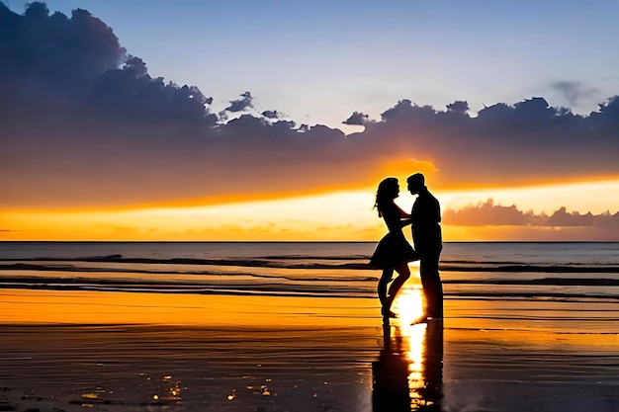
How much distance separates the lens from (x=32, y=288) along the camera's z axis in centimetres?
2219

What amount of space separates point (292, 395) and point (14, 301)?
1273cm

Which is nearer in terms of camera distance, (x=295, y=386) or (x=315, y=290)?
(x=295, y=386)

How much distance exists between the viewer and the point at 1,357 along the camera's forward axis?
25.9 feet

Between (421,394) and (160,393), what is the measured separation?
6.75ft

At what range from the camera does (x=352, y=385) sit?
6.09m

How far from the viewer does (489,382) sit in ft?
20.6

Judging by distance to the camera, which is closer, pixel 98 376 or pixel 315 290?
pixel 98 376

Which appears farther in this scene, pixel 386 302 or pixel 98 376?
pixel 386 302

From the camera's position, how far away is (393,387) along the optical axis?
5.95 meters

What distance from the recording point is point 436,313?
11.7m

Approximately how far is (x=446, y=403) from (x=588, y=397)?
1235mm

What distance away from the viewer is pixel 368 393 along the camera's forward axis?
5.74 m

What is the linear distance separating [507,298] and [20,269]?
92.1 ft

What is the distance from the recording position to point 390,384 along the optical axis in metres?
6.09

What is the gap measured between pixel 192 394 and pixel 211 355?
2.36 m

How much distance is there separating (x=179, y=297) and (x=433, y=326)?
31.0ft

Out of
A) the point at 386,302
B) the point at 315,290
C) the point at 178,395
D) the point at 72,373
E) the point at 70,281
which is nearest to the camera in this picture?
the point at 178,395

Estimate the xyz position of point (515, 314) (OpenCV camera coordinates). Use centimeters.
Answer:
(409, 216, 1428)

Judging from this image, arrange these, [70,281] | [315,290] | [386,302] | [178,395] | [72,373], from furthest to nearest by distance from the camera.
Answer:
[70,281] → [315,290] → [386,302] → [72,373] → [178,395]

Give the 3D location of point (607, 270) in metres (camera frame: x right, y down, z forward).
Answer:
(16.73, 3.61, 40.44)

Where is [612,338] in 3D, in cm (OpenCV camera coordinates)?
(415, 182, 988)

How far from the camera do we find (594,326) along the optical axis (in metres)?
11.7
